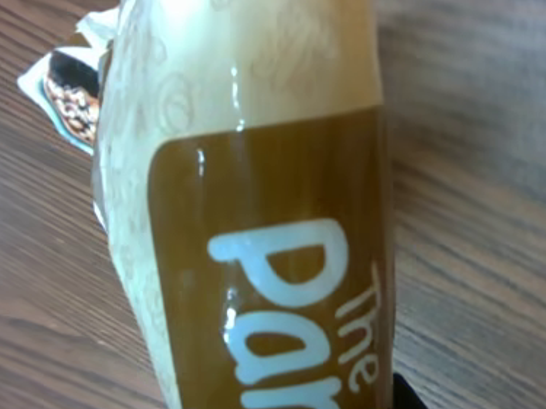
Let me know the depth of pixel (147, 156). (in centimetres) Maybe 6.3 centimetres.
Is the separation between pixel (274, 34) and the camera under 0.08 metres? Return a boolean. True
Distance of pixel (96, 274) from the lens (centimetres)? It's about 25.8 centimetres away.
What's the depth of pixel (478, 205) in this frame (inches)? The depth is 7.1 inches.
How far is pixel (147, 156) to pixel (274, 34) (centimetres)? Best guess: 2.2 centimetres.
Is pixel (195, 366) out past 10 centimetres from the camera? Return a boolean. False
